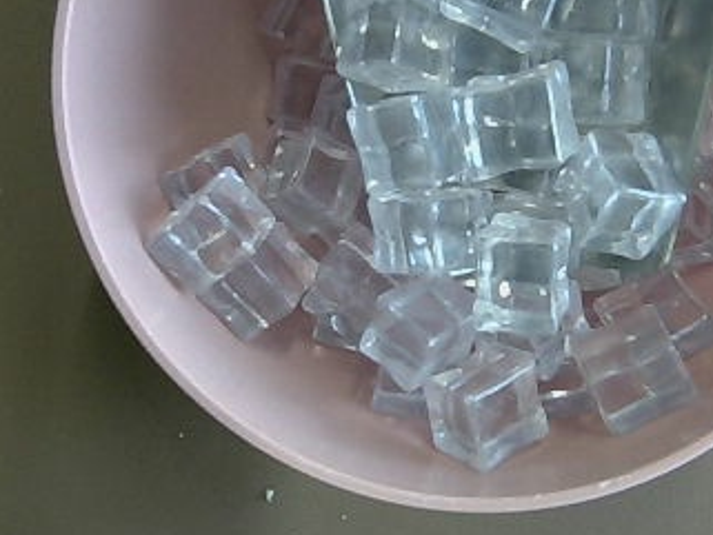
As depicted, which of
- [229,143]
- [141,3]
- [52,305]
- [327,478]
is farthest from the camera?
[52,305]

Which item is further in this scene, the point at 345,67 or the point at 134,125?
the point at 134,125

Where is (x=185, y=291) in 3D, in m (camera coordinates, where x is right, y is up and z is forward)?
(-0.045, -0.006, 0.273)

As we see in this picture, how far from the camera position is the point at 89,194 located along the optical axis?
24.6 cm

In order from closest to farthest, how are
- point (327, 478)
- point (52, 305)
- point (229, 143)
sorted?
1. point (327, 478)
2. point (229, 143)
3. point (52, 305)

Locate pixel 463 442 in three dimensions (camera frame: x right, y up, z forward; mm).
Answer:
(27, -44, 259)

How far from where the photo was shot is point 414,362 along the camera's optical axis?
0.861 feet

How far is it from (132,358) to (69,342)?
2.1 centimetres

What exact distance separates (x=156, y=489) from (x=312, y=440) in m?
0.106

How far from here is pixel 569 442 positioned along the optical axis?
261 mm

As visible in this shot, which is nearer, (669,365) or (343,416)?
(669,365)

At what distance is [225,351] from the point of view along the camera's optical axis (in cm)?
27.0

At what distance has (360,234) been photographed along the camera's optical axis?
277 millimetres

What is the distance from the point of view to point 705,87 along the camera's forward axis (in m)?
0.237

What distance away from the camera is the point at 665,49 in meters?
0.244

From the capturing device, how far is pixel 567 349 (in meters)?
0.264

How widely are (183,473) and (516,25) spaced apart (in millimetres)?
185

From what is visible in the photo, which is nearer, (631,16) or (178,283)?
(631,16)

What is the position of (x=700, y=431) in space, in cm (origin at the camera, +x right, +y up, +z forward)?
(8.1, -3.9, 24.1)

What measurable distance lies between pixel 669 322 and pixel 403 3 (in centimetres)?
10.7

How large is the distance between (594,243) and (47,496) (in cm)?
20.3

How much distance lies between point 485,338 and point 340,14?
3.45 inches

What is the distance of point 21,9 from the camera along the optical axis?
33.9cm
